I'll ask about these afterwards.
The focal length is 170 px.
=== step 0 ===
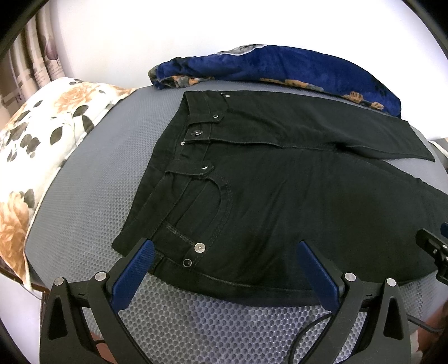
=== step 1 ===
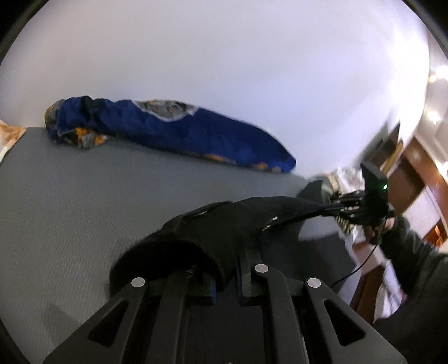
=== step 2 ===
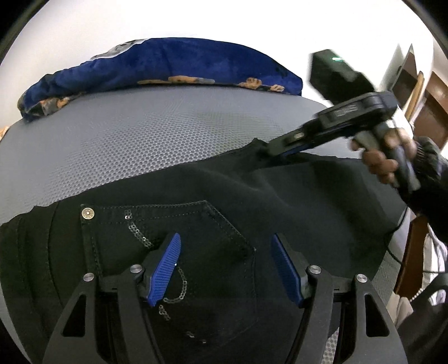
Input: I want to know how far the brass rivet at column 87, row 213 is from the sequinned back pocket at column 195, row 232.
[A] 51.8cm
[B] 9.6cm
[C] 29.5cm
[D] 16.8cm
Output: B
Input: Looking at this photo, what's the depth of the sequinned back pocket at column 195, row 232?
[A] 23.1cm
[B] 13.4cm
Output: B
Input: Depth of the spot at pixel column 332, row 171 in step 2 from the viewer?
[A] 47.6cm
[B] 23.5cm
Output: B
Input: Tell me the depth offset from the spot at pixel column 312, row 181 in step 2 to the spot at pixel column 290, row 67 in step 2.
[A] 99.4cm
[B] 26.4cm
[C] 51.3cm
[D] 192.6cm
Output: B
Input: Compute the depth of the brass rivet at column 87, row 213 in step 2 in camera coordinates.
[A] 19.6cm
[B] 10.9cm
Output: B
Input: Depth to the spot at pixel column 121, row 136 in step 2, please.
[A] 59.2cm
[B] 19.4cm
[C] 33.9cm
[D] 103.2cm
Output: B
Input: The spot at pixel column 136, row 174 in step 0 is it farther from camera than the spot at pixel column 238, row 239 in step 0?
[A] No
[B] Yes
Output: B
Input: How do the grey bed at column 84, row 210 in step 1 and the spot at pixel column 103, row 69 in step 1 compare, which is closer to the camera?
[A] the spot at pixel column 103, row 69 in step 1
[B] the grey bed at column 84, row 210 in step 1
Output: B
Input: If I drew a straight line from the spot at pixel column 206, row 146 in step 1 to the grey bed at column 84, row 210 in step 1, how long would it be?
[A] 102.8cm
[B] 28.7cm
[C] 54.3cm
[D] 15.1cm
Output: B
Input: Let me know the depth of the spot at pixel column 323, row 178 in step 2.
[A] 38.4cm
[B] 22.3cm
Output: B
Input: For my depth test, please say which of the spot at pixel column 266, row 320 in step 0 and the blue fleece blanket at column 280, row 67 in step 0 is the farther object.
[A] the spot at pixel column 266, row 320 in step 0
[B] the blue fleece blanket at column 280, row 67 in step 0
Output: B
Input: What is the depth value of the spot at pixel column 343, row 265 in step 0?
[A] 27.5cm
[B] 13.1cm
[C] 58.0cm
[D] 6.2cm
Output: B
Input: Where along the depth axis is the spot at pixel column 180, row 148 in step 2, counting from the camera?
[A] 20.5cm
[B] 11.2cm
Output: A
